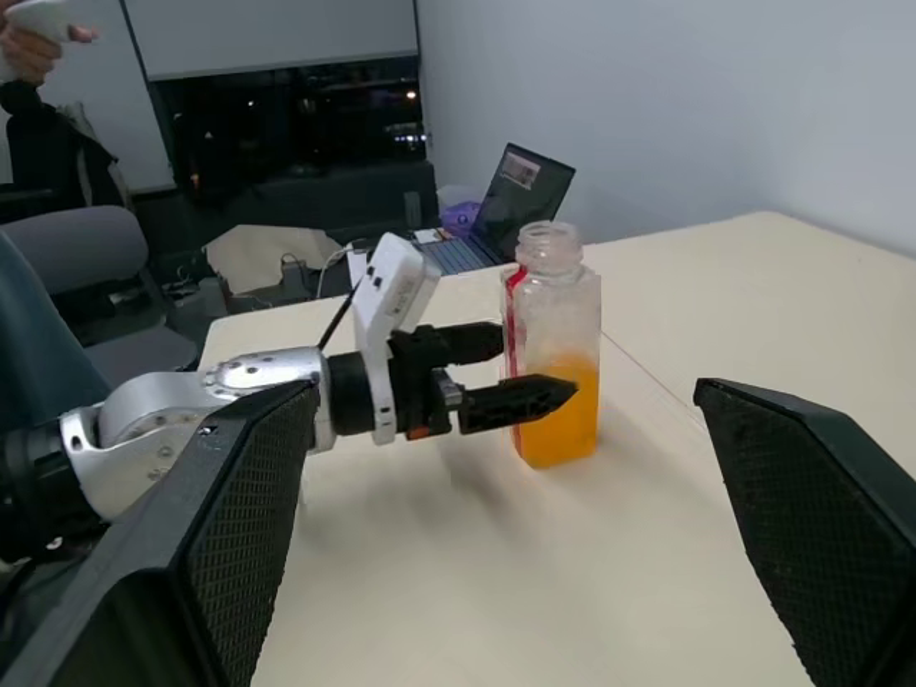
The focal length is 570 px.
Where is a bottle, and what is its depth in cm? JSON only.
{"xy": [551, 294], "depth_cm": 33.7}
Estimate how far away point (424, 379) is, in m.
0.320
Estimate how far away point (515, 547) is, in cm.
32.7
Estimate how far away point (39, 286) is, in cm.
74.2
